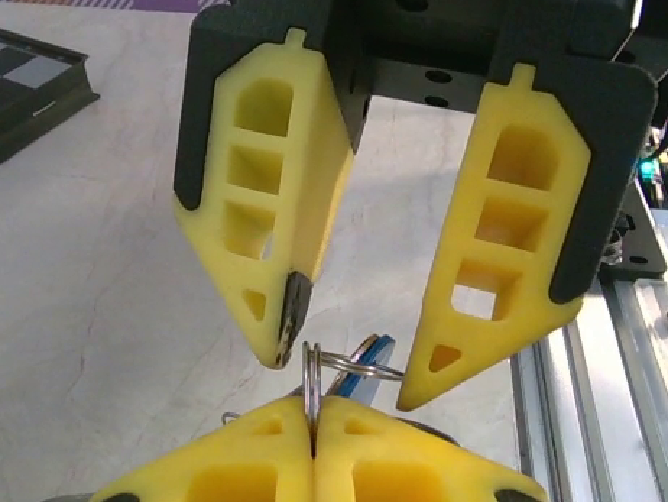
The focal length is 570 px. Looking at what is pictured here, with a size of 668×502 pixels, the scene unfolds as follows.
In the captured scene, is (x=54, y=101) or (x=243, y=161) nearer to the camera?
(x=243, y=161)

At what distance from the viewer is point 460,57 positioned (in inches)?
5.24

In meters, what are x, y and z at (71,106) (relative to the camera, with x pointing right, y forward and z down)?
(-0.226, 0.472, -0.125)

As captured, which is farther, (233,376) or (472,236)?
(233,376)

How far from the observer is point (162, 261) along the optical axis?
1.204ft

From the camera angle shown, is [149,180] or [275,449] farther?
[149,180]

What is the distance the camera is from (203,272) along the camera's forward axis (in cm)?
36.1

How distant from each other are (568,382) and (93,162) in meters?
0.36

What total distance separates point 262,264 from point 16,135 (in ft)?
1.35

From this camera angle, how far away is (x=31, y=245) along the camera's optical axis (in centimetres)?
37.3

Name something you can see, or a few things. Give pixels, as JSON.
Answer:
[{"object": "blue-headed key", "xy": [376, 353]}, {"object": "keyring", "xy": [314, 375]}]

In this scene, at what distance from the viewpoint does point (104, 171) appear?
1.403 ft

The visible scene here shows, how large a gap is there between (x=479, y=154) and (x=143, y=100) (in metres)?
0.46

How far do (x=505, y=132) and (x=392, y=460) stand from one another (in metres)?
0.06

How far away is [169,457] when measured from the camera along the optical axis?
0.240 feet

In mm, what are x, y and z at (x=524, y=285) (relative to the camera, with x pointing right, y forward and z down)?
(33, 100, 6)

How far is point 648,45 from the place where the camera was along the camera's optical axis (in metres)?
0.12

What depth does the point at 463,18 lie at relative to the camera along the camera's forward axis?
11.5 centimetres
